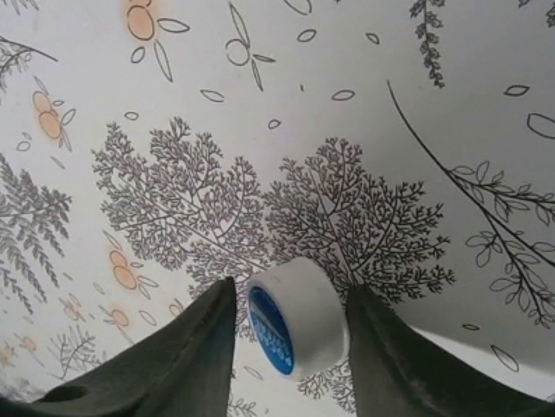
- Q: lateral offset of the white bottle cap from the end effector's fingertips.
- My estimate is 0.2 cm to the right.
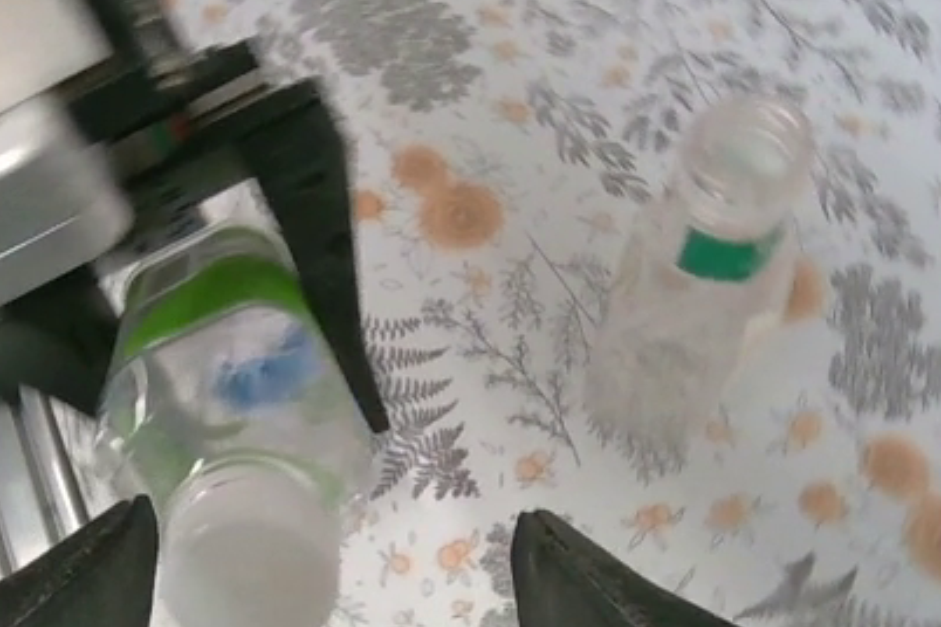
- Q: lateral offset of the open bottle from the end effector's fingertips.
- My estimate is 12.7 cm to the right.
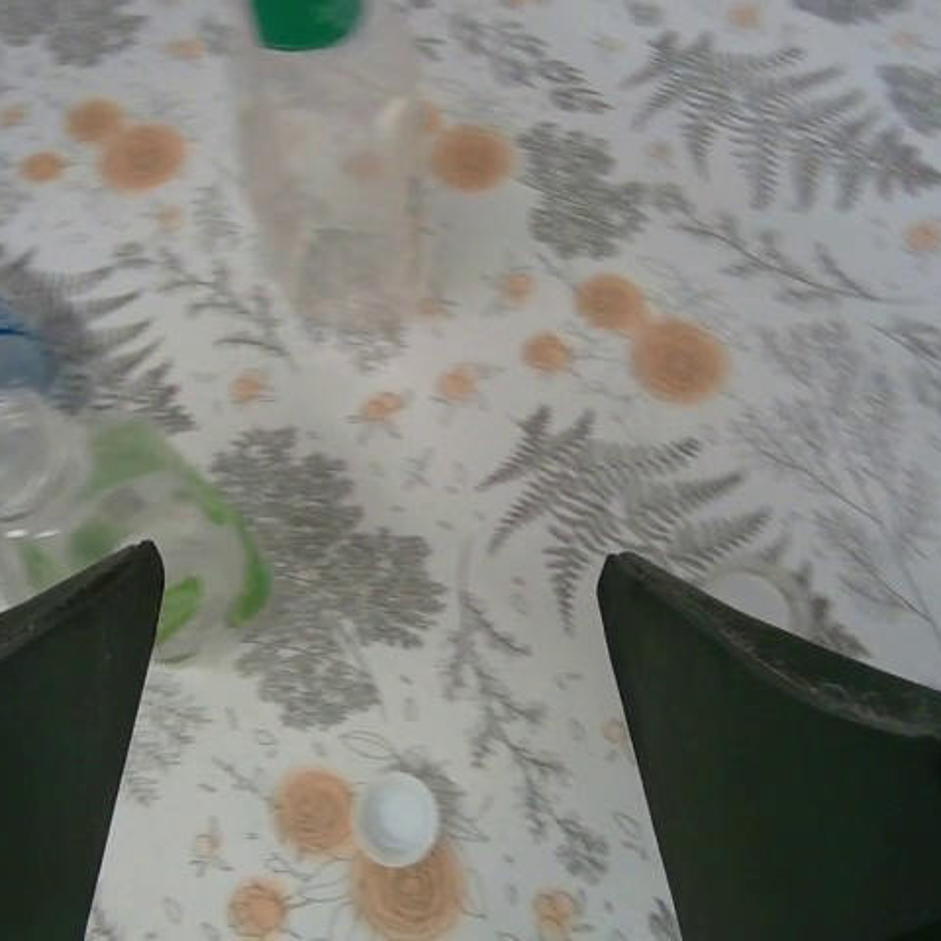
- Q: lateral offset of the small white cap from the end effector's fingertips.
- My estimate is 0.5 cm to the right.
